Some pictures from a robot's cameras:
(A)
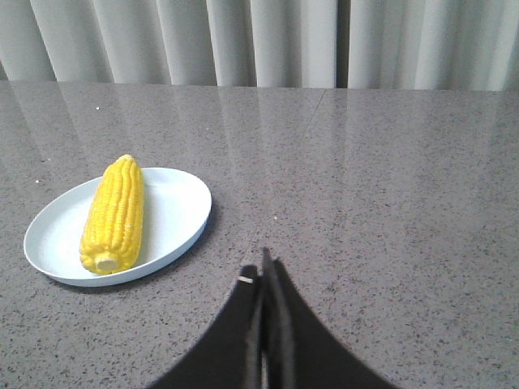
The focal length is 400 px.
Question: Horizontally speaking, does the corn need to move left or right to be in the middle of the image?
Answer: Right

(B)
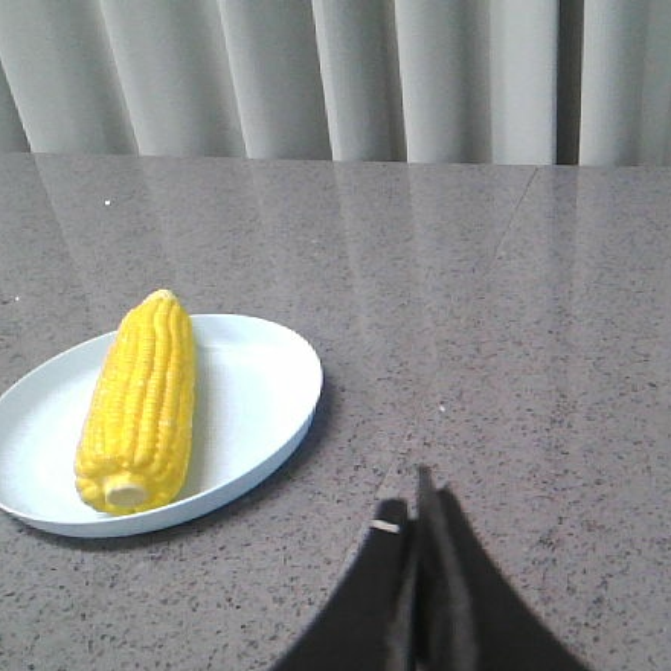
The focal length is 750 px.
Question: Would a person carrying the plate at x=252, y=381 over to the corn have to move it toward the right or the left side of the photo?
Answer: Left

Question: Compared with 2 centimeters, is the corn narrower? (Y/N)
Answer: N

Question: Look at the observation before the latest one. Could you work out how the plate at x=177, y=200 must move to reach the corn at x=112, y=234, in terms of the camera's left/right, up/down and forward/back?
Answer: Left 3.4 centimeters; down 2.5 centimeters; back 10.8 centimeters

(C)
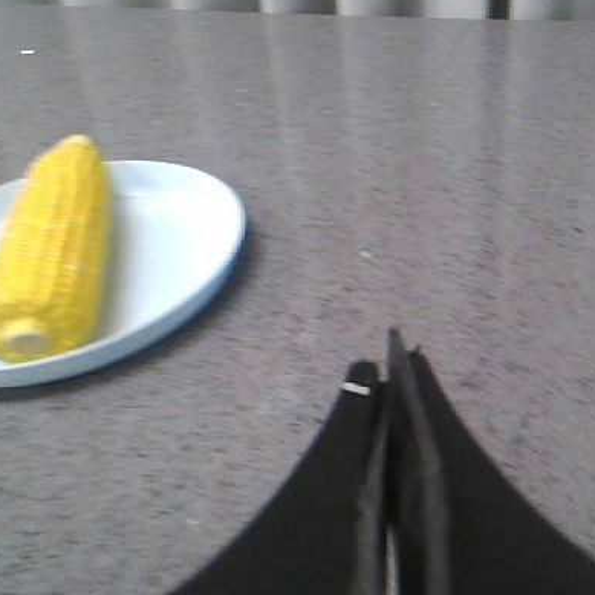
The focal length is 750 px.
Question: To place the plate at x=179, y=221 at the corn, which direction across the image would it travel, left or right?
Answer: Left

